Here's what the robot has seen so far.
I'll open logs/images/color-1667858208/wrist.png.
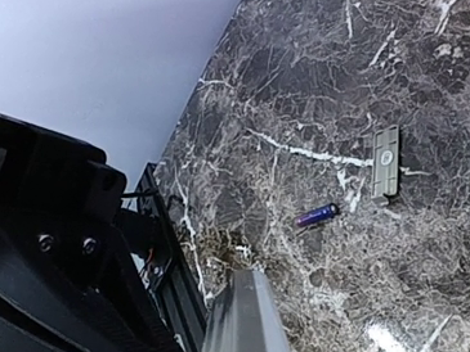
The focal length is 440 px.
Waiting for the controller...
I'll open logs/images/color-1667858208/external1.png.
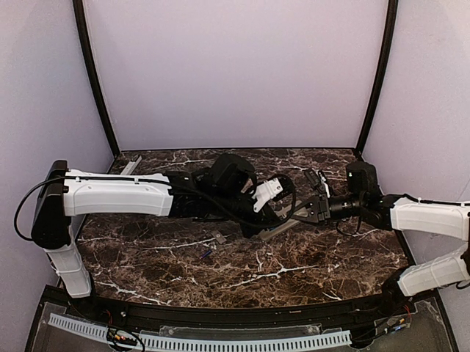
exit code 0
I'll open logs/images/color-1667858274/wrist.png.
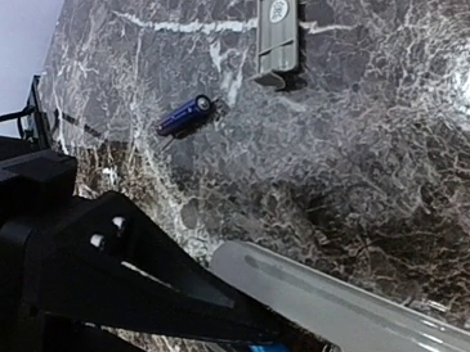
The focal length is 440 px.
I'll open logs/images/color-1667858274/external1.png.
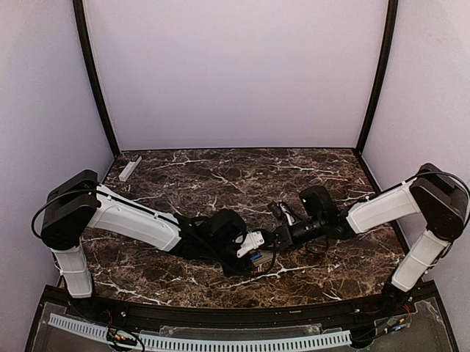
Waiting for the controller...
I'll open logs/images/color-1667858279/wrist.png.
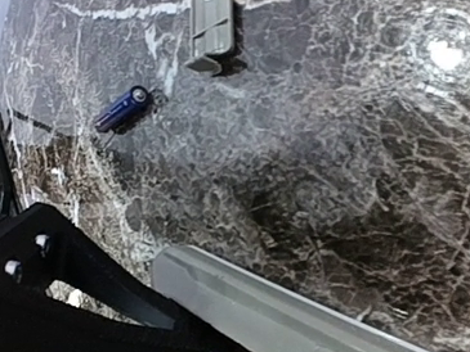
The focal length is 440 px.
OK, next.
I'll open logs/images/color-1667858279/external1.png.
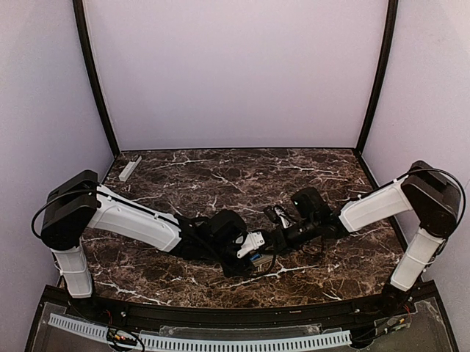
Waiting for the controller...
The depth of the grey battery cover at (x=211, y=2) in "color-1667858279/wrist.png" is 16.1 centimetres.
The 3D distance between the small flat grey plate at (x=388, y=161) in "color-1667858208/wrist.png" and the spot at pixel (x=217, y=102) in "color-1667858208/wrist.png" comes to 37.4 centimetres.
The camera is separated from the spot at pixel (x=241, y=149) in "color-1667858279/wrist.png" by 14.8 centimetres.
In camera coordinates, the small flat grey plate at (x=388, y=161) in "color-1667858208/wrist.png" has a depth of 31.0 centimetres.
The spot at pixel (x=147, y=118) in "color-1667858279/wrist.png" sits 19.7 centimetres from the camera.
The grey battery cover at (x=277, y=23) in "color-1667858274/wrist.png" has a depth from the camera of 18.2 centimetres.
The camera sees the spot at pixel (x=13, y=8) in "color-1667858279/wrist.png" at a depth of 49.5 centimetres.
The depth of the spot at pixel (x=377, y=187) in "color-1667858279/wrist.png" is 10.8 centimetres.
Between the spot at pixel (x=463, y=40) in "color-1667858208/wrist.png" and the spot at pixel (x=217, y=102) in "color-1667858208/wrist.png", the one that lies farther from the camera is the spot at pixel (x=217, y=102) in "color-1667858208/wrist.png".
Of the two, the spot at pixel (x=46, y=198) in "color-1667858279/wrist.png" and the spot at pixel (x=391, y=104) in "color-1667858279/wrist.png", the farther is the spot at pixel (x=46, y=198) in "color-1667858279/wrist.png".
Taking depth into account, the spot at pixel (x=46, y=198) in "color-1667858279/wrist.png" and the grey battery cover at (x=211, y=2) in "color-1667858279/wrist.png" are 21.8 centimetres apart.
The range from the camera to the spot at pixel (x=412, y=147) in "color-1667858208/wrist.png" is 29.7 centimetres.
